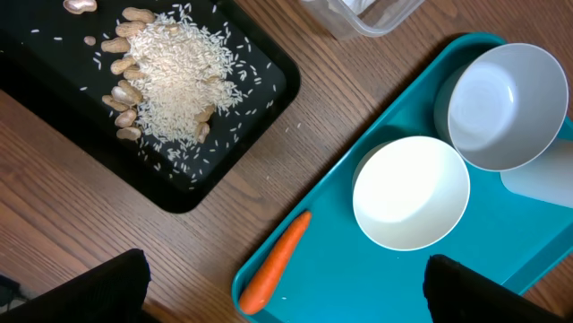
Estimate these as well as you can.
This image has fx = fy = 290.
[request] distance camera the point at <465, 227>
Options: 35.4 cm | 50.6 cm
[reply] 35.4 cm
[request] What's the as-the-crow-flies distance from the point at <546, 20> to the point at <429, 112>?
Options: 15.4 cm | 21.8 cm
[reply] 15.4 cm
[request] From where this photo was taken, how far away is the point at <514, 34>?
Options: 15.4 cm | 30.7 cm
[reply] 30.7 cm
